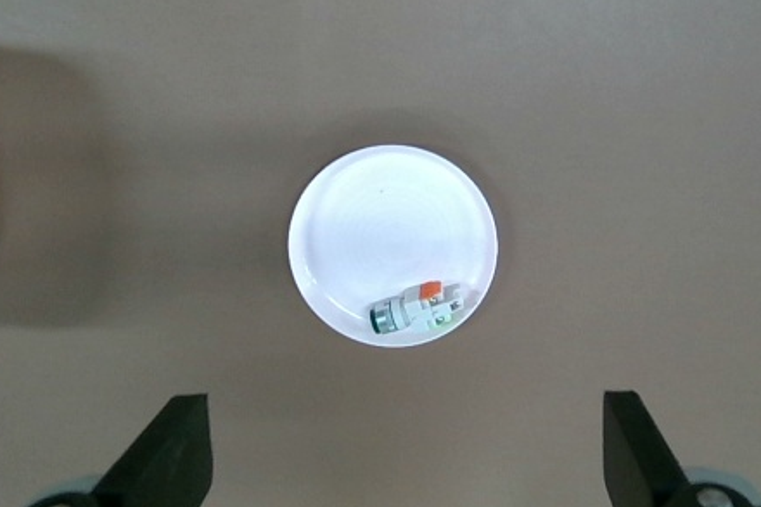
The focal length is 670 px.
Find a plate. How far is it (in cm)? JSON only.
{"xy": [390, 218], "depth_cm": 60.2}
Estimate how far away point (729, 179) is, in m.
0.600
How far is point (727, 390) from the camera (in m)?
0.631
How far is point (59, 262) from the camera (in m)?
0.612
